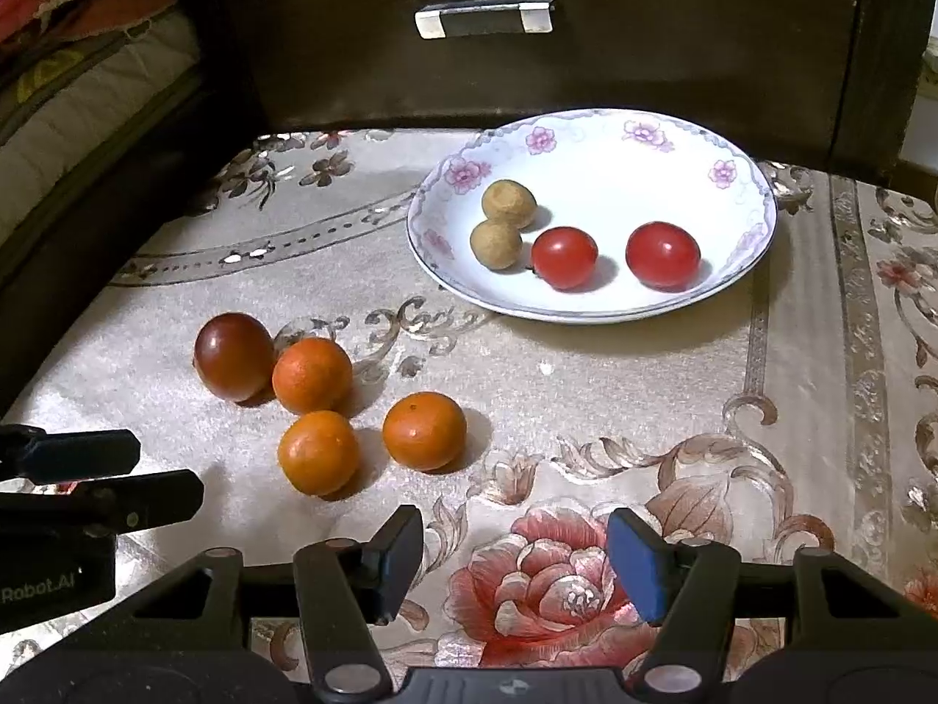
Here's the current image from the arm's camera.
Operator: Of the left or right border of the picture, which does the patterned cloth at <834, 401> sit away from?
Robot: left
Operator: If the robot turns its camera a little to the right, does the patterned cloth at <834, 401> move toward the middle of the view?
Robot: yes
